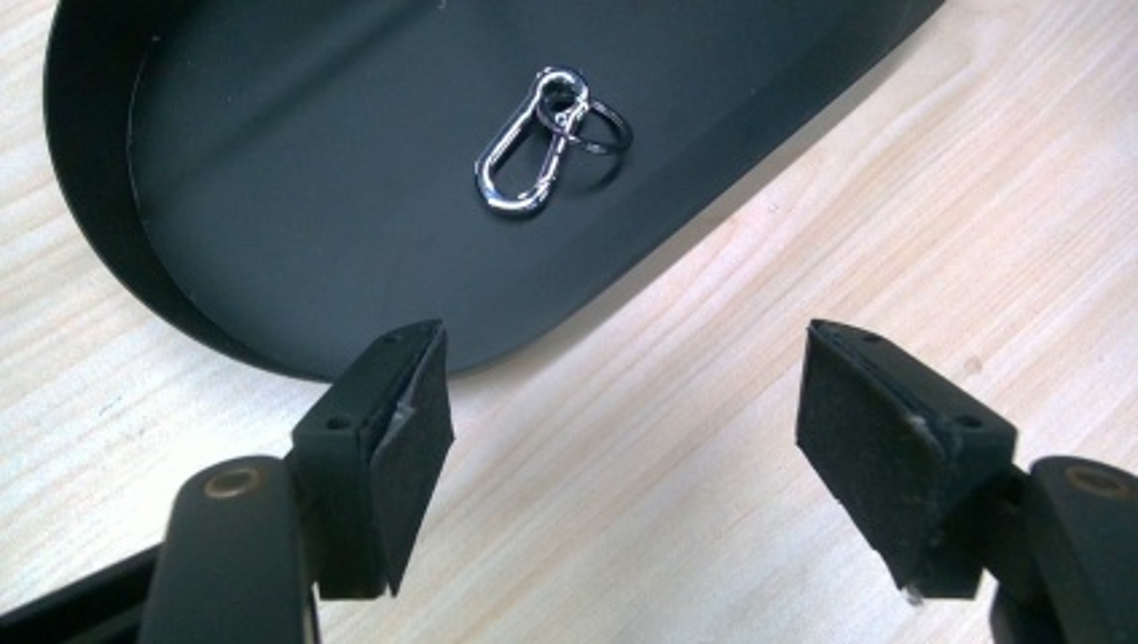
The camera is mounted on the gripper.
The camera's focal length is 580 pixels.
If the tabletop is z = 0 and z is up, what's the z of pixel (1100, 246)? around 0.0 centimeters
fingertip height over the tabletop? around 6.4 centimeters
